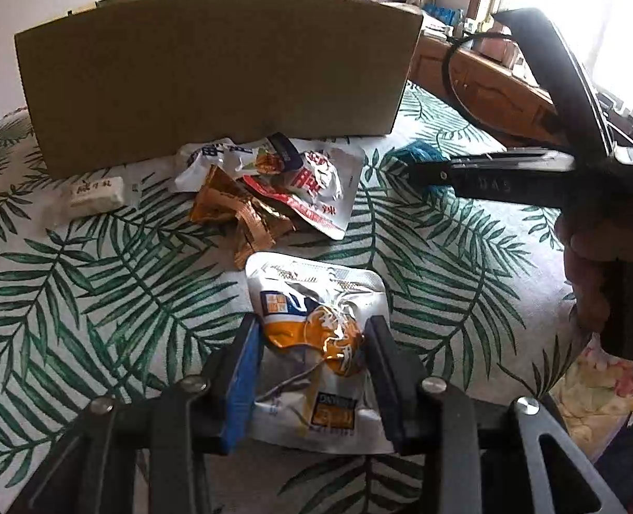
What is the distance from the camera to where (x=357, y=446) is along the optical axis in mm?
102

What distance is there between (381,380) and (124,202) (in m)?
0.176

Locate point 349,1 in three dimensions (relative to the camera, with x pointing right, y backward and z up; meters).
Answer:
(0.023, -0.167, 0.175)

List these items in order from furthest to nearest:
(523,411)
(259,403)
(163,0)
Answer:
(163,0) > (259,403) > (523,411)

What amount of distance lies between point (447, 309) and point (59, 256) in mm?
223

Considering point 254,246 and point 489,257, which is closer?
point 254,246

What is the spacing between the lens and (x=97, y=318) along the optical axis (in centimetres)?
12.6

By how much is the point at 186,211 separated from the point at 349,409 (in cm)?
14.4

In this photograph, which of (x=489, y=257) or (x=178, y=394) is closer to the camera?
(x=178, y=394)

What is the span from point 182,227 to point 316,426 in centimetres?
13.0

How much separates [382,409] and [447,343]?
74 mm

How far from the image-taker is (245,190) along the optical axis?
0.556 ft

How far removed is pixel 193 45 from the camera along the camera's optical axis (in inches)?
6.19

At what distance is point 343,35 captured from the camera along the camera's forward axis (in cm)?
18.9

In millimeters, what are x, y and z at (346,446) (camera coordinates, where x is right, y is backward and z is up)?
(11, -101, -69)

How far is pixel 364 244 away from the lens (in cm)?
18.5

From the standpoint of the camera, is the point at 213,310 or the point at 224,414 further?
the point at 213,310

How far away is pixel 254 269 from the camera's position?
0.124 m

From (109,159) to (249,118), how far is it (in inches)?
4.44

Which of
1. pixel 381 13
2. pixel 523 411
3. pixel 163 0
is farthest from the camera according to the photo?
pixel 381 13

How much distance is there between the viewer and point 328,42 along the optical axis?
19.0 cm

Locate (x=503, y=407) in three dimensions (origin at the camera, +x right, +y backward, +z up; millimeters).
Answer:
(51, -70, -42)

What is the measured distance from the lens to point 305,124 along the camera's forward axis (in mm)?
244
